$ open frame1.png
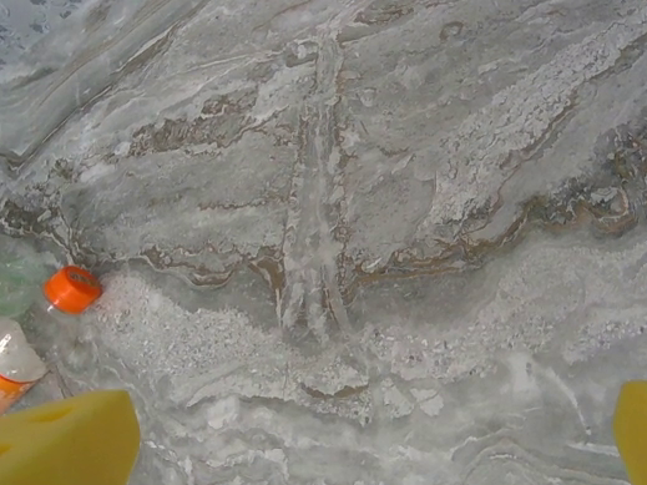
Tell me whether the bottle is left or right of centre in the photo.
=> left
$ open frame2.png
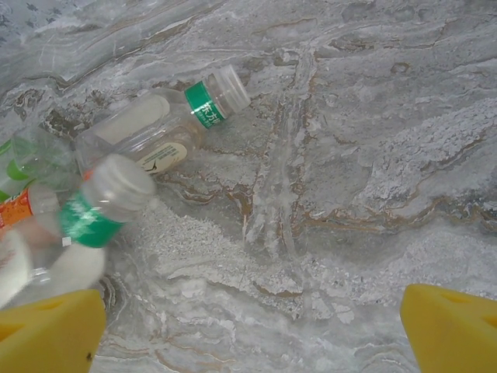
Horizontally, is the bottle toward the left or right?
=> left
